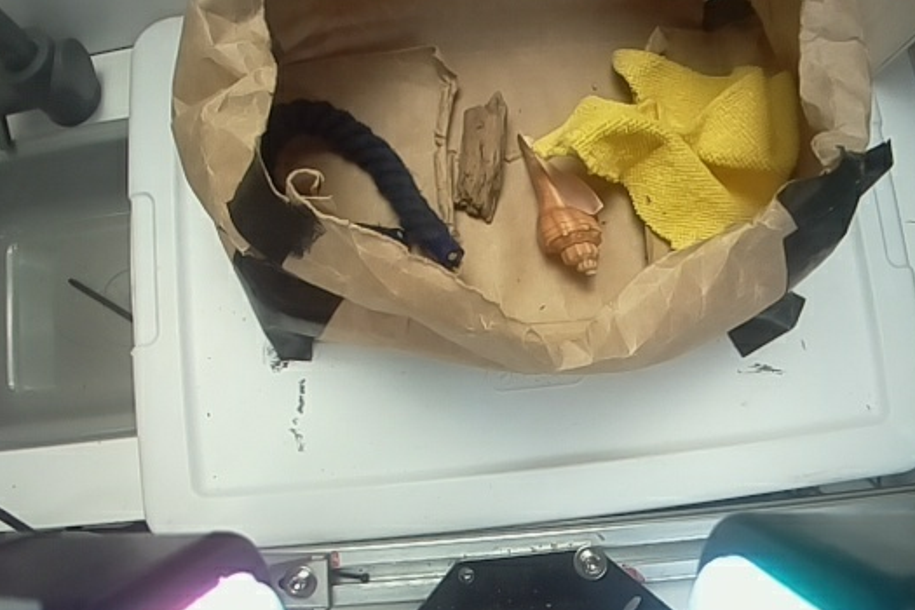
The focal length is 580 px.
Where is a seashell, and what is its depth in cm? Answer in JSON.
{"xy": [569, 230], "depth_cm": 27.6}
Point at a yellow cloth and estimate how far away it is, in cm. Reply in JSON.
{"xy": [704, 147], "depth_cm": 26.6}
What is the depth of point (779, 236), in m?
0.189
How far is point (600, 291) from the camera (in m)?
0.290
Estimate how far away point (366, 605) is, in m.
0.291
